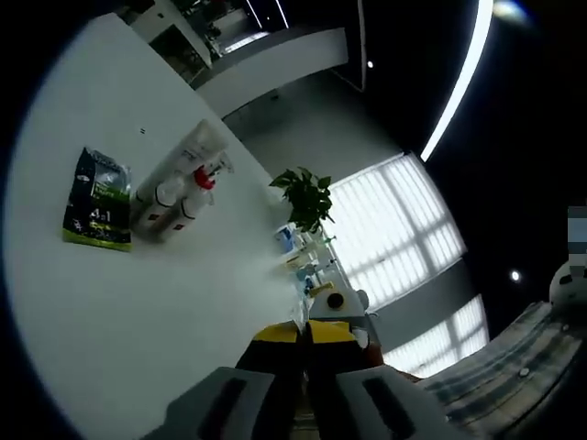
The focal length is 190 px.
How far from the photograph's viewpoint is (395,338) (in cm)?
201.3

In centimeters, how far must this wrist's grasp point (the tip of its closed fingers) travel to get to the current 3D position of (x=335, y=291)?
14.6

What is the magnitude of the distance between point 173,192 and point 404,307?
256.1 centimetres

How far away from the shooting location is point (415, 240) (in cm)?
218.4

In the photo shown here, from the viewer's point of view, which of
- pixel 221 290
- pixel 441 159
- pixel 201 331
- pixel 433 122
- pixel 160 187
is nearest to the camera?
pixel 160 187

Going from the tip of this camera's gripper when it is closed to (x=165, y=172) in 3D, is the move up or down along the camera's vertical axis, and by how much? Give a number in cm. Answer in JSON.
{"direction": "up", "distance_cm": 12.6}

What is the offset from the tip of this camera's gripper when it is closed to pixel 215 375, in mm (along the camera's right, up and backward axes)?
(-28, -1, 74)

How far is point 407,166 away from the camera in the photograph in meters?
2.344

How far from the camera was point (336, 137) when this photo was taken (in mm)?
2555

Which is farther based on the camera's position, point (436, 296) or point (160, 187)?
point (436, 296)

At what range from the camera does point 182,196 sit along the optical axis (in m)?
0.234

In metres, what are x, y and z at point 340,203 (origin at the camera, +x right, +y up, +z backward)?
(0.496, 0.367, -2.451)

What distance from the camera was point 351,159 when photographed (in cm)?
246.9

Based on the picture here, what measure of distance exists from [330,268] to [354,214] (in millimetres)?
1071

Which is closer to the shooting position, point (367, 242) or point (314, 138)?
point (367, 242)

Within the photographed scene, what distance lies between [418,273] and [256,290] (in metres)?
2.299

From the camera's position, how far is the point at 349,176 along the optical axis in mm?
2441

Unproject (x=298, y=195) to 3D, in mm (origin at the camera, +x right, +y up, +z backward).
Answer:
(-19, 192, -1005)

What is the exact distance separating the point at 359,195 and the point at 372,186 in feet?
0.772

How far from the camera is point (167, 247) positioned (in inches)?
10.61

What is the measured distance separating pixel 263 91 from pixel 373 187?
204.2 cm

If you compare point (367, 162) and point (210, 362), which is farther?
point (367, 162)

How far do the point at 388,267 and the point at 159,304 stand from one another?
2.394 m

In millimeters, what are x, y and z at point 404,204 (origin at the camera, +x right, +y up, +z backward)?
(1337, 362, -2284)

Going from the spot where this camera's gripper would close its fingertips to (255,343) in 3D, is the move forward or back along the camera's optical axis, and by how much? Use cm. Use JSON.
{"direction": "back", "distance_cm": 4.4}

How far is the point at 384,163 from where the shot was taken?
2.394 meters

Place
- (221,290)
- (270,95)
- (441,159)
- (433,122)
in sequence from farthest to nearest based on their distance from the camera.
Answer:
(270,95)
(441,159)
(433,122)
(221,290)
